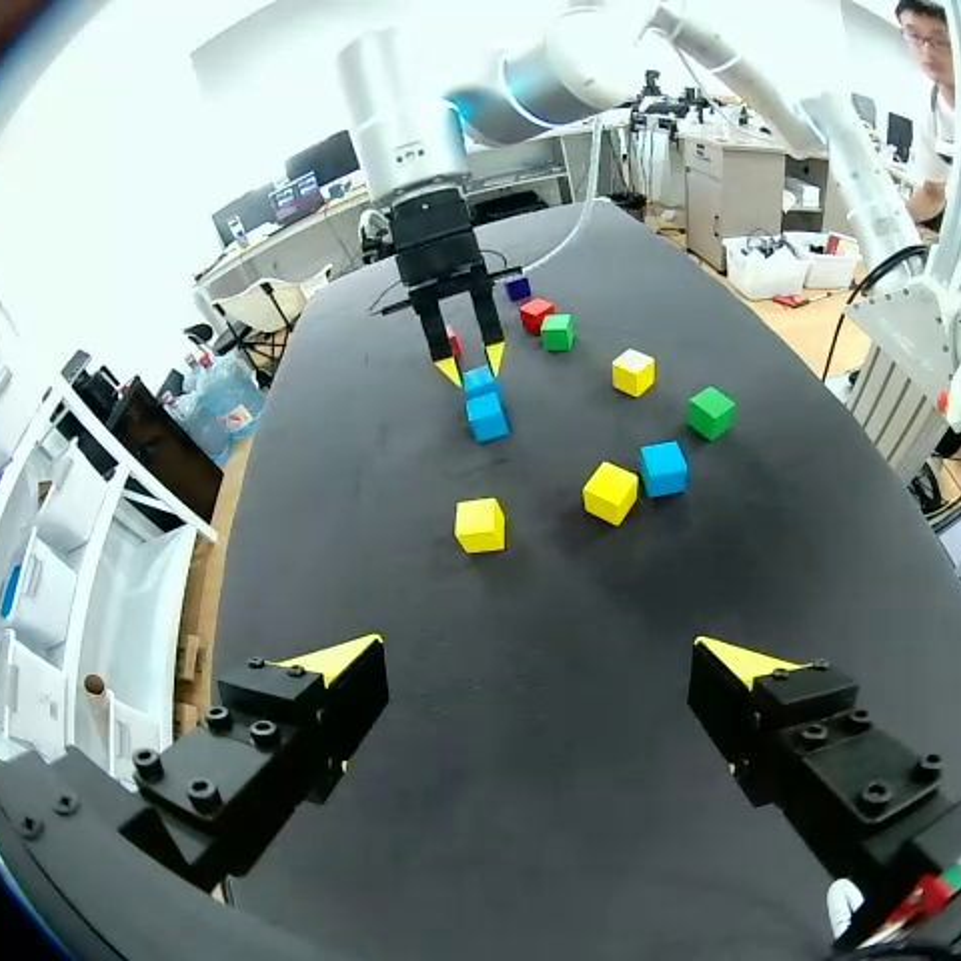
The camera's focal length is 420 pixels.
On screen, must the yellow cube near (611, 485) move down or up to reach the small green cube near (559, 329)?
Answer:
up
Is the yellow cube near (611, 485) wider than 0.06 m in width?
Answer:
no
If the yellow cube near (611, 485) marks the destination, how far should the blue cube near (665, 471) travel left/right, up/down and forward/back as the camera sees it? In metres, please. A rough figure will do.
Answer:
left: 0.04 m, down: 0.01 m, forward: 0.00 m
